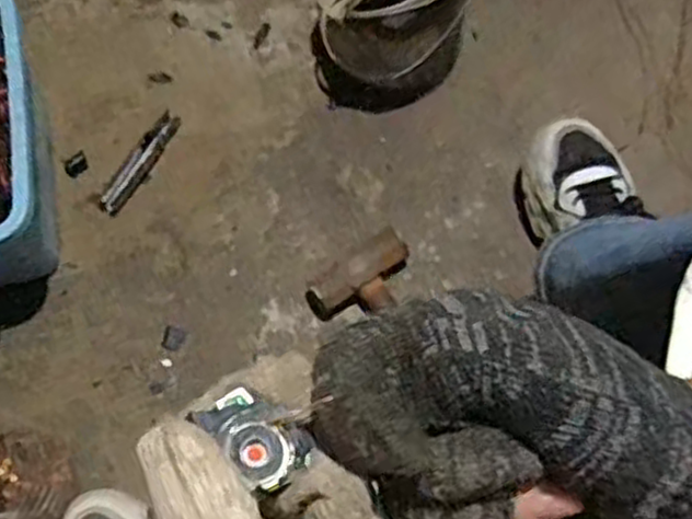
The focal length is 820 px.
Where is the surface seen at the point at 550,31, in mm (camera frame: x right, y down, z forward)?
(220, -246, 901)

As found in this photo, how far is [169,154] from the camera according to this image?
86.2cm

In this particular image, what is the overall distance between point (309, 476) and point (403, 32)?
0.614 m

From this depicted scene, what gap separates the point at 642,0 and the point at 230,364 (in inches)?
23.19

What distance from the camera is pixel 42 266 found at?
0.802 metres

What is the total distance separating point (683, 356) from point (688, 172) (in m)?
0.583

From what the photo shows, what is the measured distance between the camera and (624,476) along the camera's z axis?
216 mm

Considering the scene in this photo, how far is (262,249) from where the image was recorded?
0.833 metres

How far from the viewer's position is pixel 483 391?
21.4 cm

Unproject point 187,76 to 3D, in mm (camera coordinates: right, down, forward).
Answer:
(-172, -198, 890)

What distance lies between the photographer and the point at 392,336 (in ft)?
0.752

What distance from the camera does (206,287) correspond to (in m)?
0.822

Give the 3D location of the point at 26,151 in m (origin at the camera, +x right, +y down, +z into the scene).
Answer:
(-0.273, -0.092, 0.697)

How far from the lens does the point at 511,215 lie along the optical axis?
0.844 metres

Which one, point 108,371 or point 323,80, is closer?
point 108,371

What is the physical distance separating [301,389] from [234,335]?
0.592 m

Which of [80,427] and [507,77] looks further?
[507,77]

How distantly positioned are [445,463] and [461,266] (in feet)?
2.022

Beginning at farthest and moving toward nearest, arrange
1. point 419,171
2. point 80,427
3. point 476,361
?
point 419,171, point 80,427, point 476,361

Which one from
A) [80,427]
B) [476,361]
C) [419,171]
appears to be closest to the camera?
[476,361]

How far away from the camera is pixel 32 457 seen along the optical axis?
2.255ft

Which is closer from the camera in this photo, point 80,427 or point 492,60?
point 80,427

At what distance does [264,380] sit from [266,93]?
695mm
